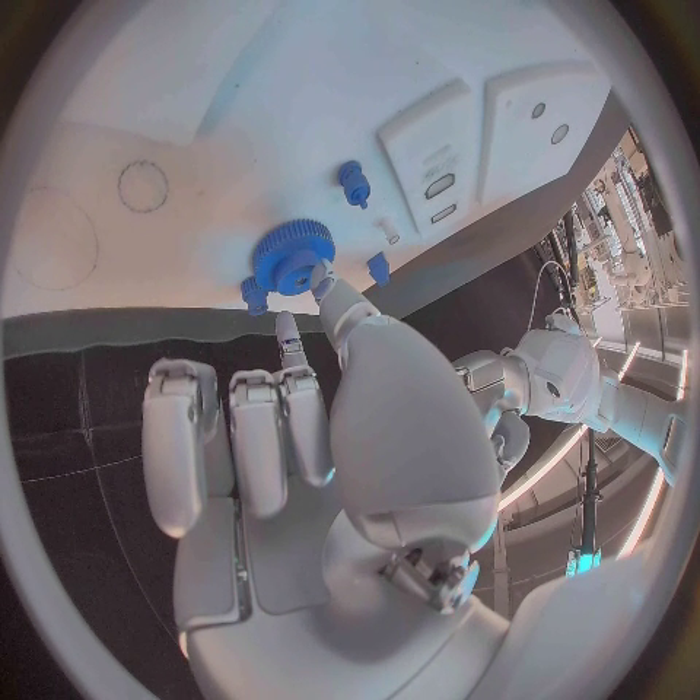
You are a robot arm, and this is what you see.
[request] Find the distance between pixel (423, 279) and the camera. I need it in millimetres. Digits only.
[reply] 330
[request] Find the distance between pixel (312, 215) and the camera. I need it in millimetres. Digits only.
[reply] 111
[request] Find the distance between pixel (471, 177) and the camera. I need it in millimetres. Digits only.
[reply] 108
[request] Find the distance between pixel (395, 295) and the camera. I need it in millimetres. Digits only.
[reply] 358
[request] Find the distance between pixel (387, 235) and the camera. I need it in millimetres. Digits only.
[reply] 141
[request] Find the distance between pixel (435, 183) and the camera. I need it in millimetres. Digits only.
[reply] 105
